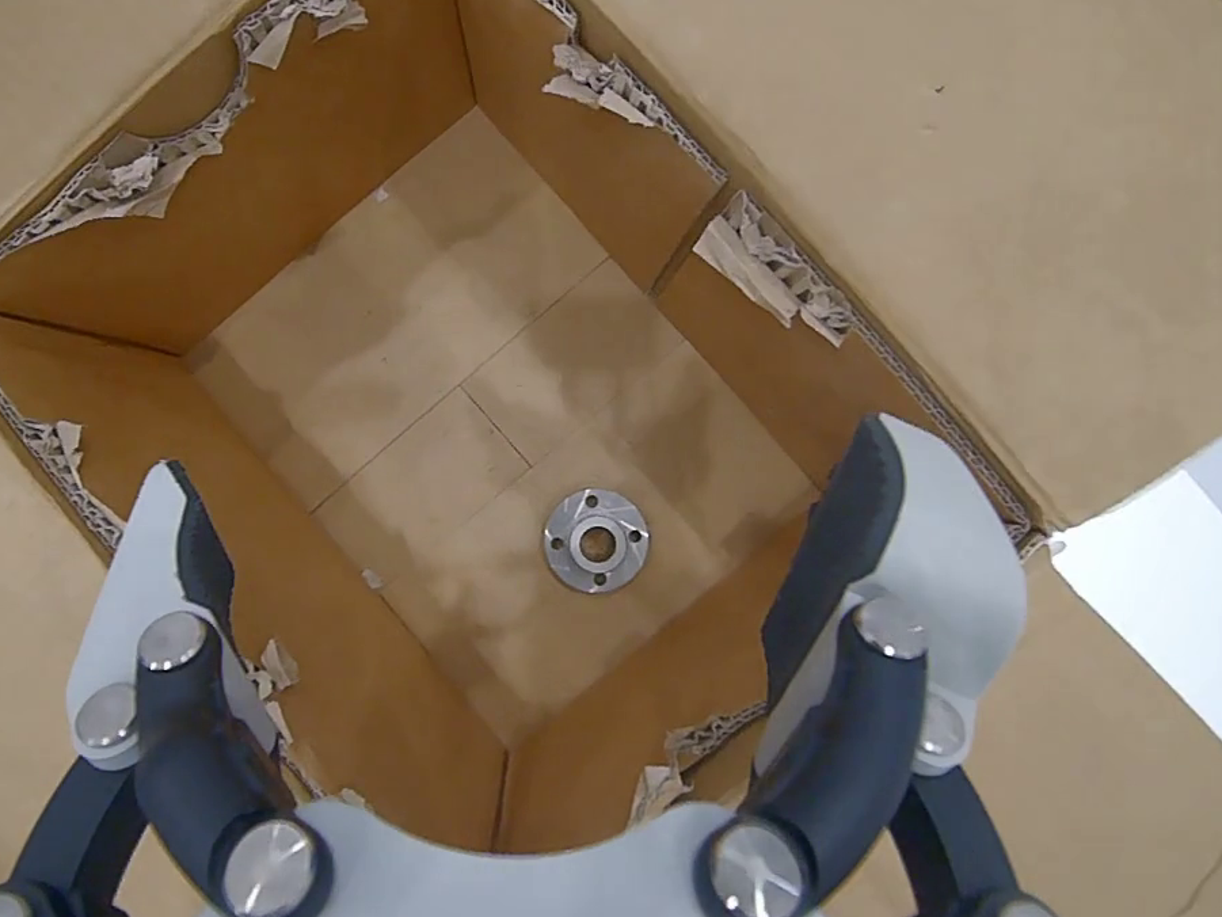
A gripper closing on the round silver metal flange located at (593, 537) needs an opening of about 5 centimeters.
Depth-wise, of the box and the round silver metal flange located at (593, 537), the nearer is the box.
